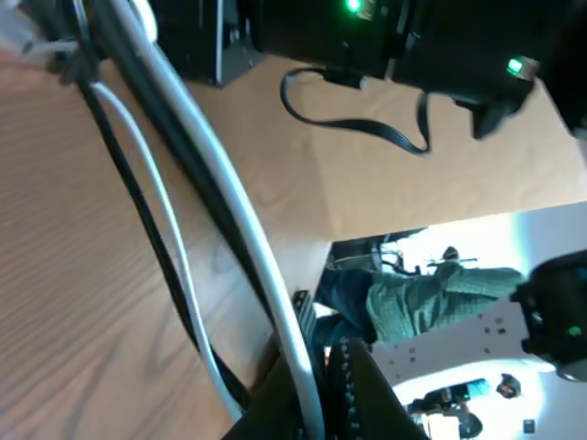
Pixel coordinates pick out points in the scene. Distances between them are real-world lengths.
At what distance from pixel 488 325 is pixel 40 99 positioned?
40.9cm

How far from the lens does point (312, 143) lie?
99.3 cm

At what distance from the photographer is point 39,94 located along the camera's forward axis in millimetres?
283

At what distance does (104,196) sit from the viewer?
325mm

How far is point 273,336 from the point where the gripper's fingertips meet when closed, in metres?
0.521

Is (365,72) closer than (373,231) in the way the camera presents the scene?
Yes

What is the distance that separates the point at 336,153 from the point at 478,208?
38.3 cm

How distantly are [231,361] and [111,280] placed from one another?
206 millimetres

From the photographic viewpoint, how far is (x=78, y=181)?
0.303 metres

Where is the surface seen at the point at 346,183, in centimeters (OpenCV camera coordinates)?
(13.9, -9.3, 102.2)

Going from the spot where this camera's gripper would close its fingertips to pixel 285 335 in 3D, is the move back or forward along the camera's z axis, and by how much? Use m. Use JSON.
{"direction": "back", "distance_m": 0.029}

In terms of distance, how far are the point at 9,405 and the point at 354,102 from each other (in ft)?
2.774

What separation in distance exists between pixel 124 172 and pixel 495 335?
1.184 feet

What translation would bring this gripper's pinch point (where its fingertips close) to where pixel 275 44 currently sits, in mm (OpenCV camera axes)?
(-14, -98, 52)

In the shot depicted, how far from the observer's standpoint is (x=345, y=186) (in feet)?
3.367

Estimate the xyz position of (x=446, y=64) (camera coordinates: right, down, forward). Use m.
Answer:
(0.054, -0.054, 0.134)

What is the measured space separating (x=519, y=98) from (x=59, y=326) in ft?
0.960

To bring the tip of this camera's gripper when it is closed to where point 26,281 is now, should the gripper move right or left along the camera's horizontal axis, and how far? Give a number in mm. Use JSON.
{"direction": "left", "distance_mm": 169}

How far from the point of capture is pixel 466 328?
37.9 cm

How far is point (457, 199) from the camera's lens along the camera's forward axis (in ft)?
3.177

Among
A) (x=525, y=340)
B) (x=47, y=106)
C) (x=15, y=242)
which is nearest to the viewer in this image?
(x=15, y=242)

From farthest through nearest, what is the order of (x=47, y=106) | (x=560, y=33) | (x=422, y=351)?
(x=422, y=351)
(x=47, y=106)
(x=560, y=33)

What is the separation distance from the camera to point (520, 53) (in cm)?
12.5

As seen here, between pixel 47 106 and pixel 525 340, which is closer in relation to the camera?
pixel 47 106

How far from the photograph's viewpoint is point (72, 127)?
1.003ft

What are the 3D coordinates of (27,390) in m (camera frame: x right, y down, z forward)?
(-0.155, 0.100, 0.245)

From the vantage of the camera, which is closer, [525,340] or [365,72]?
[365,72]
